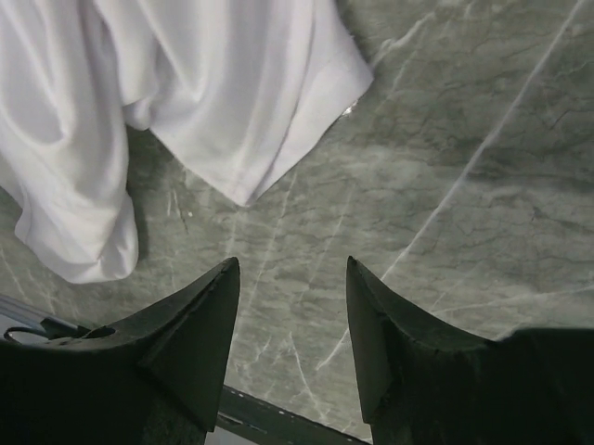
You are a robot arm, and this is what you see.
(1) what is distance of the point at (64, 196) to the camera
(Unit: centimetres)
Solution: ~23.0 centimetres
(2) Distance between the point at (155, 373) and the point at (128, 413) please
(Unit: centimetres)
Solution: ~0.8 centimetres
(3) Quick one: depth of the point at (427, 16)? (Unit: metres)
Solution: ~0.136 metres
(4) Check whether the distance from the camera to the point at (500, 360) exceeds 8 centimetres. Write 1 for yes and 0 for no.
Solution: 0
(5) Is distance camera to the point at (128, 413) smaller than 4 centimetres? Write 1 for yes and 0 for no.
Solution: 0
